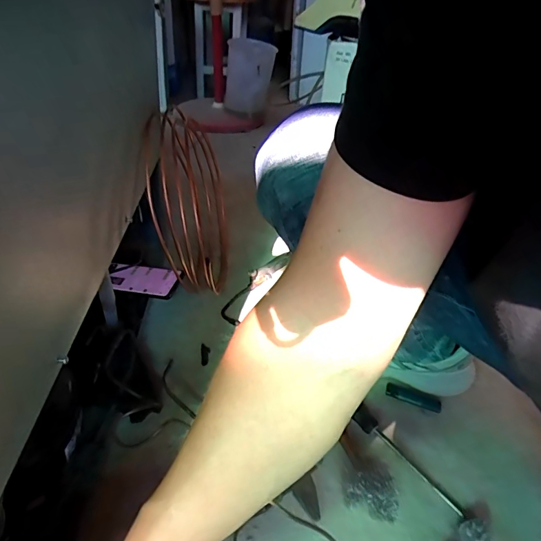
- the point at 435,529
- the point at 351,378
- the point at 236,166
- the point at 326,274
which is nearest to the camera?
the point at 326,274

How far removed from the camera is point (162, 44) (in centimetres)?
163.8

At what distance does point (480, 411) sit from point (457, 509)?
0.167 m

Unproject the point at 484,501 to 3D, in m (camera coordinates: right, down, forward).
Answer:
(0.282, 0.307, 0.538)

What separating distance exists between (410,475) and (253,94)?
145.7 cm

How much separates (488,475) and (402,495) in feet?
0.445

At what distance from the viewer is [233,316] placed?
76.1cm

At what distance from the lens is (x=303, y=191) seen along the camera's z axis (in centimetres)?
34.4

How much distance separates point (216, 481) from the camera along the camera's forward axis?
27.0cm

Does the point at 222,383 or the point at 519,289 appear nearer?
the point at 519,289

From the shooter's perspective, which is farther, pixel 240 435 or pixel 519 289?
pixel 240 435

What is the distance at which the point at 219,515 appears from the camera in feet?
0.914

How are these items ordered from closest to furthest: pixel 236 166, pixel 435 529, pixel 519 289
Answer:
1. pixel 519 289
2. pixel 435 529
3. pixel 236 166

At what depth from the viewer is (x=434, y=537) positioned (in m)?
0.493

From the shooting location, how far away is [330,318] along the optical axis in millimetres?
258

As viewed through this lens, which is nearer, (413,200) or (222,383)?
(413,200)

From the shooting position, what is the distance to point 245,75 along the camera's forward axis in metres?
1.507

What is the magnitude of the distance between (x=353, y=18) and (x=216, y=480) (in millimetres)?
907

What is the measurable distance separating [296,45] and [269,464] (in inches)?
84.49

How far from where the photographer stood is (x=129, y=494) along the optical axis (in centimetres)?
48.2

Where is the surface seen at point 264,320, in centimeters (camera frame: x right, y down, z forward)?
(-0.5, 3.5, 27.2)

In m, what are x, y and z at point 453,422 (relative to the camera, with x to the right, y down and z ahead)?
(0.279, 0.233, 0.620)

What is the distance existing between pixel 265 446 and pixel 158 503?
0.317ft
